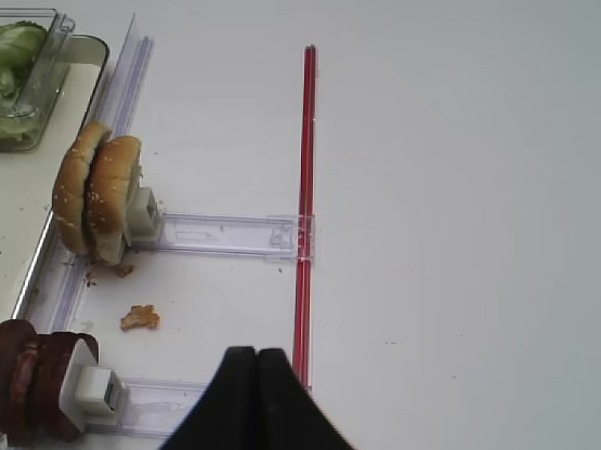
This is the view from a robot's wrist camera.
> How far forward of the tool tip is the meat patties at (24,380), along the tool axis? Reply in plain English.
It's 11.7 cm.
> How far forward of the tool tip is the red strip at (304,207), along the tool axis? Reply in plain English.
It's 28.1 cm.
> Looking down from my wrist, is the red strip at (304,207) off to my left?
No
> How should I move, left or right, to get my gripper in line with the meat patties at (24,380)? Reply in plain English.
Should be left.
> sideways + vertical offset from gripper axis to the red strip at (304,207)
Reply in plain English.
To line the gripper up with the red strip at (304,207) in its own frame, it should move 3.8 cm right and 5.5 cm down.
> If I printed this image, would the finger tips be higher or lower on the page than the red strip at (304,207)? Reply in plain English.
In the image, the finger tips appear lower than the red strip at (304,207).
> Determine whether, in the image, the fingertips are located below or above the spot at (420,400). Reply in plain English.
The fingertips appear above the spot at (420,400) in the image.
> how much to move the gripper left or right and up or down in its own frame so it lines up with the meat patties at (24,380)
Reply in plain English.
It's 11.5 cm left and 9.3 cm down in the gripper's frame.
